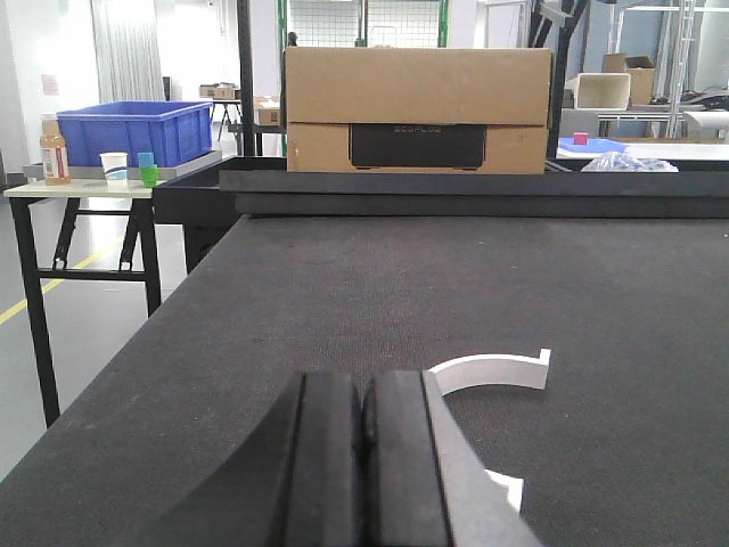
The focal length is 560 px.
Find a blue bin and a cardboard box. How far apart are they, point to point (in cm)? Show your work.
Blue bin: at (131, 129), depth ~ 158.5 cm
Cardboard box: at (417, 108), depth ~ 99.4 cm
Gap across the image ~ 73.2 cm
Depth gap = 158.5 - 99.4 = 59.1 cm
Straight-line distance = sqrt(gap across the image**2 + depth gap**2) = sqrt(73.2**2 + 59.1**2) = 94.1 cm
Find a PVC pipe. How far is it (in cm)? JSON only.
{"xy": [492, 372], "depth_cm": 46.1}
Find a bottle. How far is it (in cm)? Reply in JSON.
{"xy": [54, 149], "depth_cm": 147.6}
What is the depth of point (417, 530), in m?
0.071
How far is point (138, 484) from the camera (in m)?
0.354
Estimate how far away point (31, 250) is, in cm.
149.8
